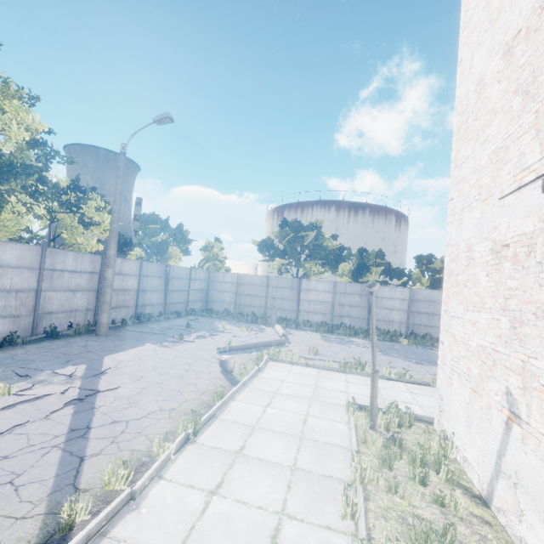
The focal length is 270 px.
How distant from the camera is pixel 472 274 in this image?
5328 millimetres

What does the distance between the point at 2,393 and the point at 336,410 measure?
7.80 metres

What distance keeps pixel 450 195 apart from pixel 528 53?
3066 millimetres

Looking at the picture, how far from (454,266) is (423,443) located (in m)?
3.81

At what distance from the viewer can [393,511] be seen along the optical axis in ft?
12.8

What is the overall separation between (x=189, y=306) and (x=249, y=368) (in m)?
14.8

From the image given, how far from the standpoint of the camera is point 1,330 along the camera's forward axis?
32.9 ft

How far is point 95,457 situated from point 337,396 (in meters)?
5.95

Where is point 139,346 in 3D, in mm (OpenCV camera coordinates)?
(-5478, 3083, 11273)

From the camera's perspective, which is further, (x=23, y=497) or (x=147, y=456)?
(x=147, y=456)

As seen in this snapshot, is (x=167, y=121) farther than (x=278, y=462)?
Yes

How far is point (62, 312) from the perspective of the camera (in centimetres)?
1224

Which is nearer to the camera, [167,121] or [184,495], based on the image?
[184,495]

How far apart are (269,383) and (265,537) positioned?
5106mm

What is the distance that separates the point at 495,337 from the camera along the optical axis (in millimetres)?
4367

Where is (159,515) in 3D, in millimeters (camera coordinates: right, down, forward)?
(-1448, 3132, 3498)

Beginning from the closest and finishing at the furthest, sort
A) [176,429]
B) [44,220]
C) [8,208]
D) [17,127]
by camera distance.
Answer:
[176,429] → [8,208] → [17,127] → [44,220]

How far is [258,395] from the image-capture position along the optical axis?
7469mm

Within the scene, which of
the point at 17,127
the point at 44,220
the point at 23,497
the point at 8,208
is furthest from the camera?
the point at 44,220

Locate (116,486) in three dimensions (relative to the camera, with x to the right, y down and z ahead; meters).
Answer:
(-2.20, 3.03, 3.84)

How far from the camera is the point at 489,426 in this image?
14.3ft

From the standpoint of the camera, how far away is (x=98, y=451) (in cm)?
460

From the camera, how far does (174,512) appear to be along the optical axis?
11.7 ft
